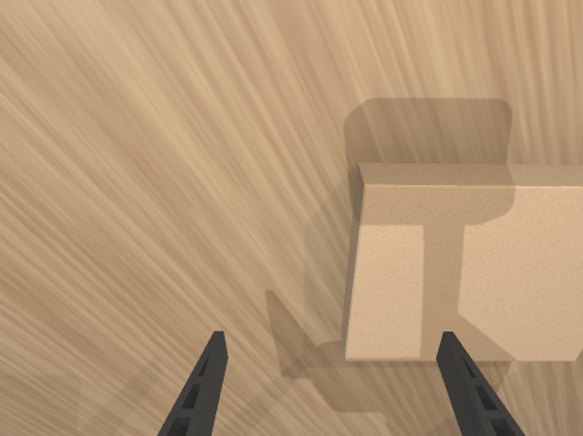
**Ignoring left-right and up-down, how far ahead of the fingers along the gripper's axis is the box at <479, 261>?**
approximately 0.03 m

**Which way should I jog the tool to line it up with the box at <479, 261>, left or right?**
right

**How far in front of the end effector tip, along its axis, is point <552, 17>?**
approximately 0.05 m

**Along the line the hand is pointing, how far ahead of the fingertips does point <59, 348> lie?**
approximately 0.06 m

